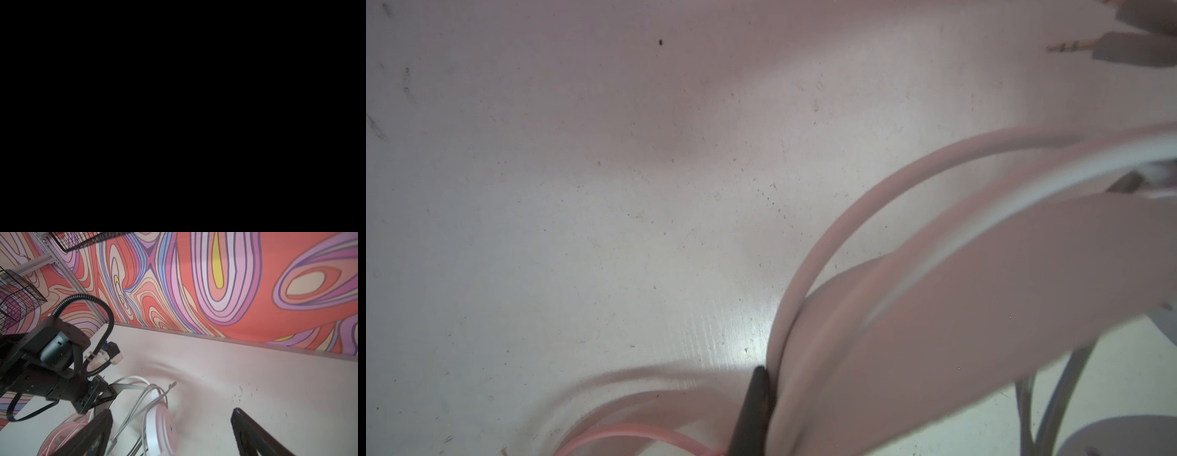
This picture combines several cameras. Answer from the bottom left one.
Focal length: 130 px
Taking the worktop at [251, 367] as the closer one, how much farther is point [43, 269]?
[A] 4.8 cm
[B] 10.0 cm
[C] 44.4 cm
[D] 21.1 cm
[D] 21.1 cm
Checking: how far is the white headphones at [160, 427] from the worktop at [251, 367]?
[A] 31.7 cm
[B] 18.4 cm
[C] 94.0 cm
[D] 54.6 cm
[A] 31.7 cm
Nearer to camera: point [23, 309], or the white headphones at [160, 427]?
[A] point [23, 309]
[B] the white headphones at [160, 427]
[B] the white headphones at [160, 427]
Who is nearer to the camera, point [262, 435] or point [263, 341]?
[A] point [262, 435]
[B] point [263, 341]
[A] point [262, 435]
farther from camera: point [59, 397] than point [225, 316]?
[A] Yes
[B] No
[B] No
Point [227, 262] closer than 60 cm to the lens?
[A] No
[B] Yes
[B] Yes
